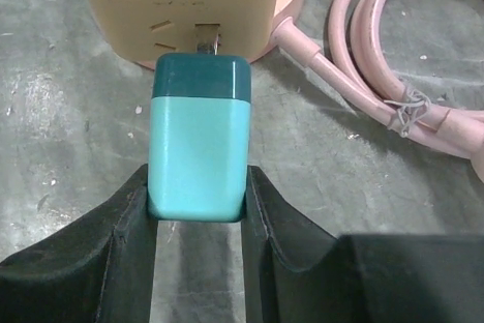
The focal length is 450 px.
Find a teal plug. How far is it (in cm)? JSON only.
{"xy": [199, 133], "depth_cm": 11.8}
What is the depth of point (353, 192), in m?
0.178
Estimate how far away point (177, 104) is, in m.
0.119
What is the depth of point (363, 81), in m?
0.189
